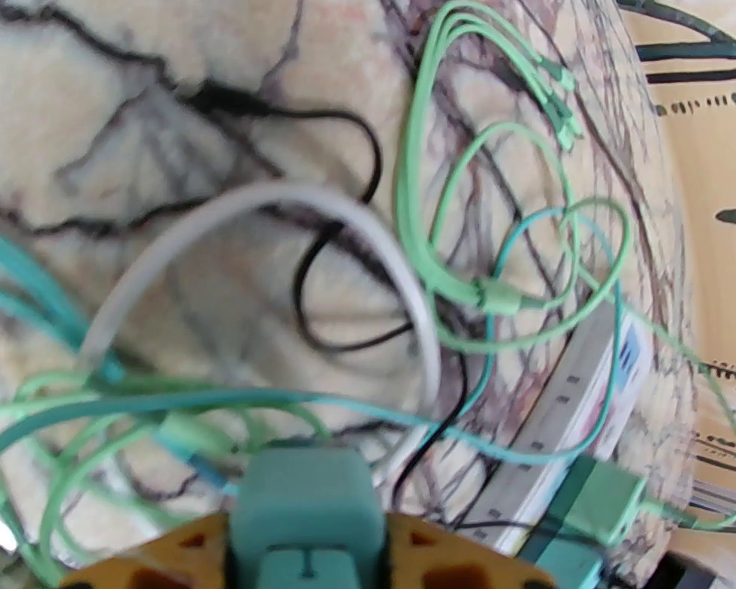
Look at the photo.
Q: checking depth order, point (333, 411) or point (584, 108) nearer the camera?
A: point (333, 411)
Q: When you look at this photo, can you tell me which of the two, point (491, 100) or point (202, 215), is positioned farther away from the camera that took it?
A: point (491, 100)
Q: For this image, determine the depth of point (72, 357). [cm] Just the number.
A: 12.2
